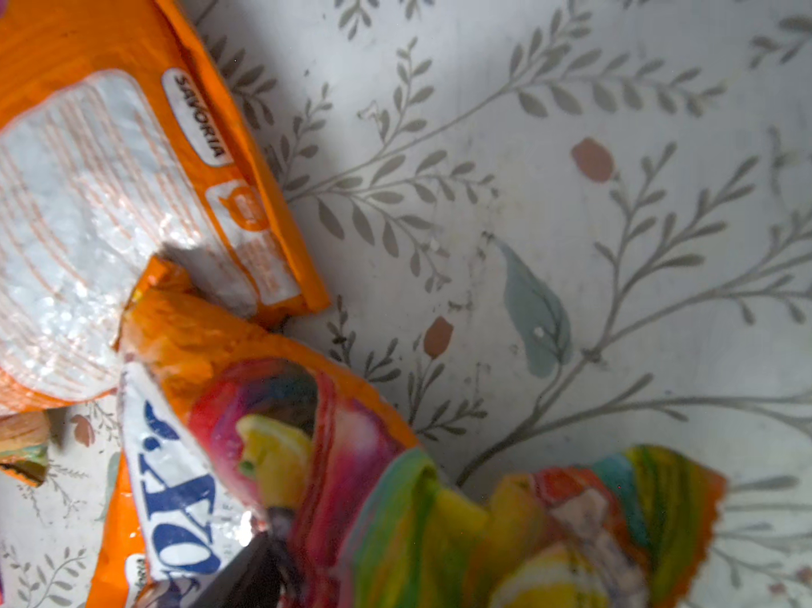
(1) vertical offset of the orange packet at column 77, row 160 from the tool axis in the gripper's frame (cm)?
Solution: up 8.2 cm
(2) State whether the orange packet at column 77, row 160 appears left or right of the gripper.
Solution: left
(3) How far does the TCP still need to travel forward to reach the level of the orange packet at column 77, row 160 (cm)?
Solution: approx. 2.9 cm
